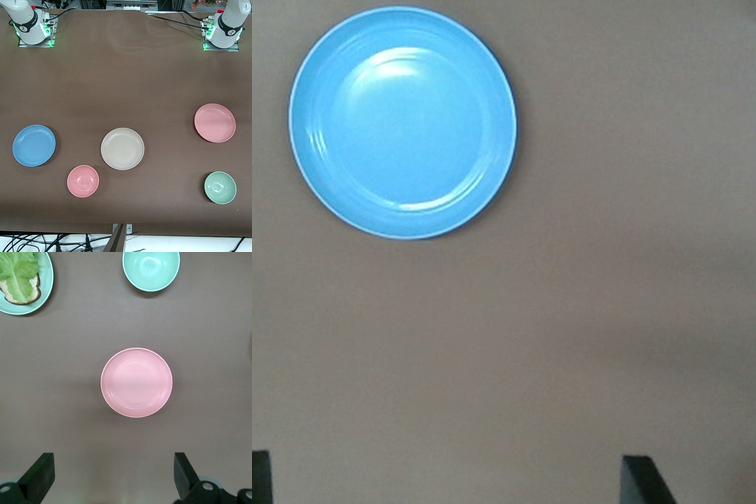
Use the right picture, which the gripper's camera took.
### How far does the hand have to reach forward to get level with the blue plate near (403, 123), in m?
0.387 m.

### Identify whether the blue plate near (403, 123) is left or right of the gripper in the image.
Left.

